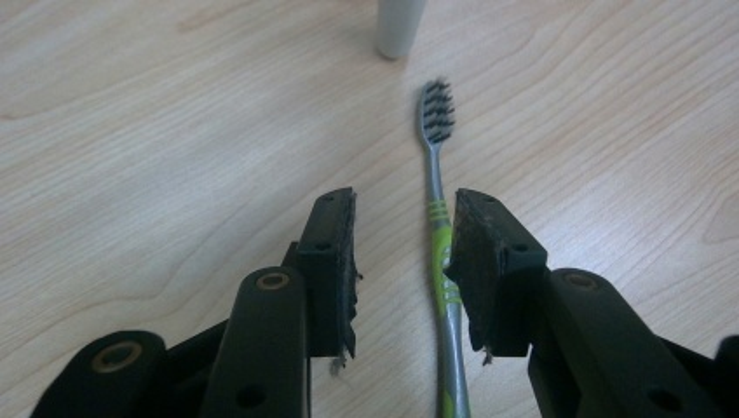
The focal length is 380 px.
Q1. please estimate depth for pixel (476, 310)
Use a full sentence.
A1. The z-distance from the camera to pixel (476, 310) is 0.089 m.

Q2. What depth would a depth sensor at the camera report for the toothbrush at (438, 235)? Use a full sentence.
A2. The depth of the toothbrush at (438, 235) is 0.170 m.

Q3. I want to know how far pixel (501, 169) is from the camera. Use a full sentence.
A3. In this image, the depth of pixel (501, 169) is roughly 0.181 m.

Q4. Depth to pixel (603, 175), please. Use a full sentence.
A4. From the lens, pixel (603, 175) is about 0.182 m away.

